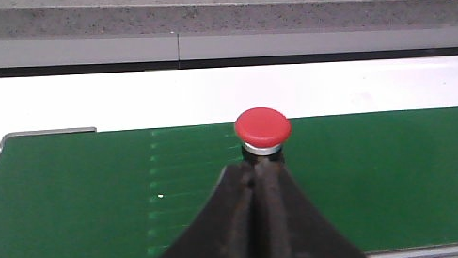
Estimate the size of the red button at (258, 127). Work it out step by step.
True size ≈ 4.3 cm
Edges: (235, 127), (291, 127)
Size in pixels = 291 - 235 = 56 px
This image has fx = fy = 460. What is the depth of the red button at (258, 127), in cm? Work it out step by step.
Distance from the camera = focal length × true size / size in pixels = 460 × 4.3 / 56 = 35.3 cm
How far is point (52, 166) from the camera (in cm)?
38.0
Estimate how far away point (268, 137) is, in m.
0.341
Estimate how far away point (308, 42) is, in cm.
62.8
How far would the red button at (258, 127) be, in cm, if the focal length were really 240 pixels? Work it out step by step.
Distance from the camera = focal length × true size / size in pixels = 240 × 4.3 / 56 = 18.4 cm
